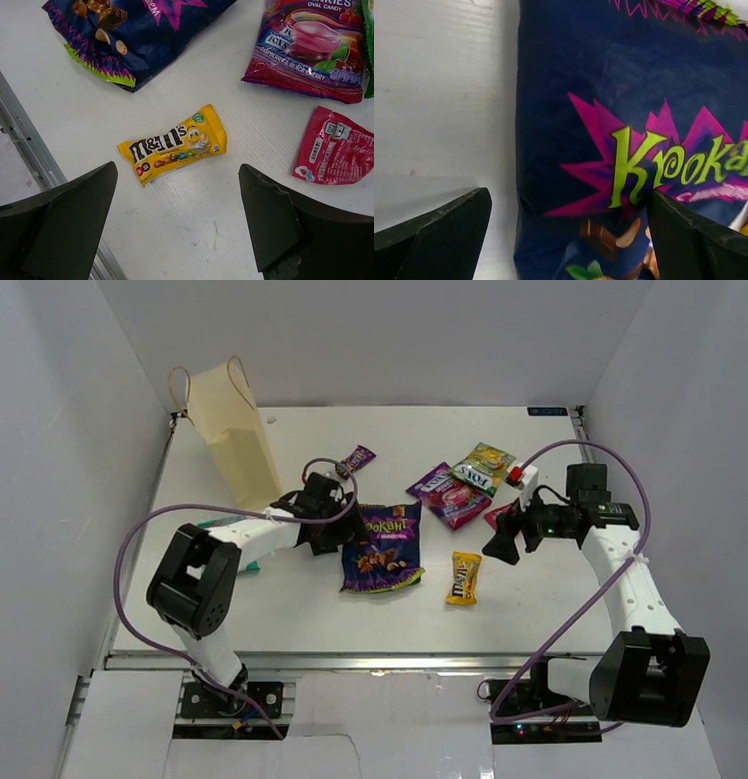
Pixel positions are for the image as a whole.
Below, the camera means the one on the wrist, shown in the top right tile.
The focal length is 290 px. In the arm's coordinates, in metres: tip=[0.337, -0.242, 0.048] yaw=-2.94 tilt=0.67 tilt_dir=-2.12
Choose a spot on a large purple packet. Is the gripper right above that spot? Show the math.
Large purple packet: at (642, 131)
Spot straight below the gripper: (567, 196)
Error right in the image ≈ 0.022 m
Error up in the image ≈ 0.038 m
Image right, in the arm's axes = (cos(yaw), sin(yaw)) = (cos(-2.94), sin(-2.94)) = (-0.980, -0.200)
Image up, in the arm's axes = (-sin(yaw), cos(yaw)) = (0.200, -0.980)
Move = error right × image right + error up × image up = 0.022 × (-0.980, -0.200) + 0.038 × (0.200, -0.980) = (-0.014, -0.042) m
New position = tip + move = (0.337, -0.242) + (-0.014, -0.042) = (0.323, -0.284) m
Distance to move = √((-0.014)² + (-0.042)²) = 0.044 m
Lined up (within 0.02 m)? 0.044 ≥ 0.02, so no
